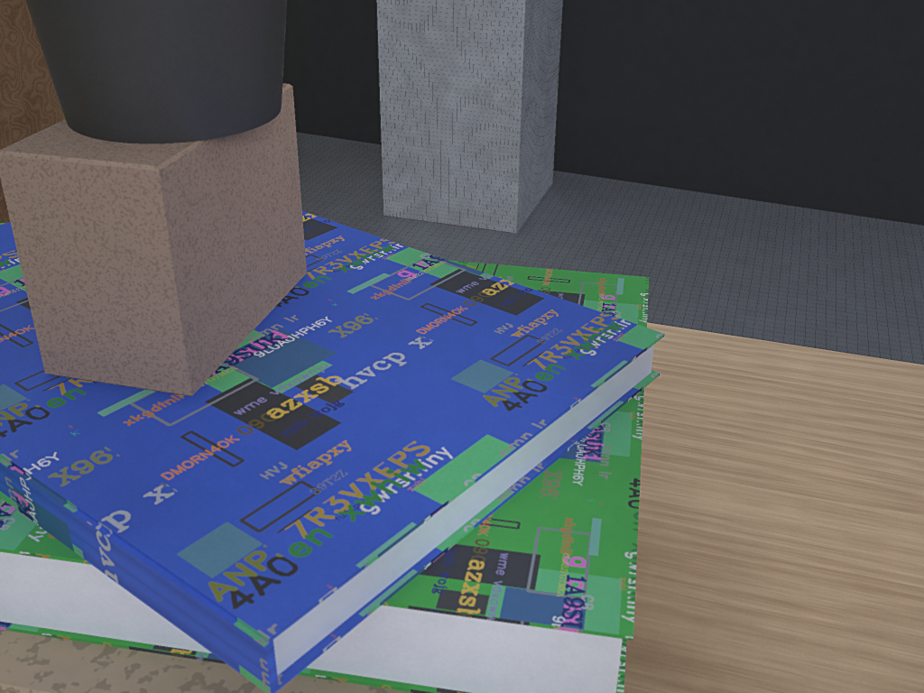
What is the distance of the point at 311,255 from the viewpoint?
1.050 feet

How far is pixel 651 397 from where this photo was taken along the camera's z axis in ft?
1.539

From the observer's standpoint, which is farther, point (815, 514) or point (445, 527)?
point (815, 514)

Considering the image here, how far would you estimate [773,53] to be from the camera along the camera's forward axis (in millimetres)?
3001

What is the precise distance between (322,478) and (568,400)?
6.6 centimetres

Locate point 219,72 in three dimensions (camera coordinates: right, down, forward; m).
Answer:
(-0.055, -0.062, 0.226)

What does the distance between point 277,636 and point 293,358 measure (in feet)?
0.315

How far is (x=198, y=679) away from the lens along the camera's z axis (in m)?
0.217

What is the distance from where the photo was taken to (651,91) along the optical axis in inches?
126.08

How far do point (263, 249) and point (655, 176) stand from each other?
3.178 metres

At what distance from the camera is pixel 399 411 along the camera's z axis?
0.788 feet

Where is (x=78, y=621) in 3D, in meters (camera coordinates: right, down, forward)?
(-0.088, 0.063, 0.226)

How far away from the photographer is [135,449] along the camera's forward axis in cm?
22.6

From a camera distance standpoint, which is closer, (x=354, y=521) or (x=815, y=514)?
(x=354, y=521)

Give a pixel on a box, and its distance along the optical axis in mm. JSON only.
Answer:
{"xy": [153, 248], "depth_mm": 226}

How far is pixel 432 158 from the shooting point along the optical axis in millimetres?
2932

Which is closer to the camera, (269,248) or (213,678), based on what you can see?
(213,678)

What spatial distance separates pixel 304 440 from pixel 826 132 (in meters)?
3.115
